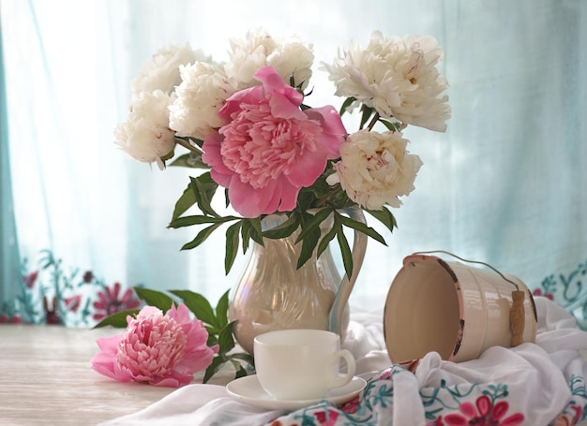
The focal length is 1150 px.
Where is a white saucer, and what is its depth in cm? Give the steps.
Position in the image: (265, 401)
Edges: (226, 389), (357, 393)
Size in pixels = sqrt((357 - 226)^2 + (393 - 389)^2) = 131 px
True size ≈ 14.0 cm
Distance from the camera = focal length * true size / size in pixels = 1150 * 14.0 / 131 = 122.9 cm
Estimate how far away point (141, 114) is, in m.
1.332
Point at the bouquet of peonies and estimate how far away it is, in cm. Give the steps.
Position in the image: (287, 133)
Edges: (118, 144), (444, 124)
Size in pixels = sqrt((444 - 118)^2 + (144 - 124)^2) = 327 px
True size ≈ 36.1 cm
Distance from the camera = focal length * true size / size in pixels = 1150 * 36.1 / 327 = 127.0 cm
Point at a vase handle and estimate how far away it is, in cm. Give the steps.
Position in the image: (346, 281)
Edges: (336, 332), (362, 210)
Size in pixels = sqrt((362 - 336)^2 + (332 - 210)^2) = 125 px
True size ≈ 15.0 cm
Distance from the camera = focal length * true size / size in pixels = 1150 * 15.0 / 125 = 138.0 cm
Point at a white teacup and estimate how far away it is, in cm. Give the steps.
Position in the image: (301, 363)
Edges: (255, 361), (354, 365)
Size in pixels = sqrt((354 - 255)^2 + (365 - 361)^2) = 99 px
True size ≈ 10.3 cm
Distance from the camera = focal length * true size / size in pixels = 1150 * 10.3 / 99 = 119.6 cm
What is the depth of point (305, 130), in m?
1.235
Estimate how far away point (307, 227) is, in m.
1.322
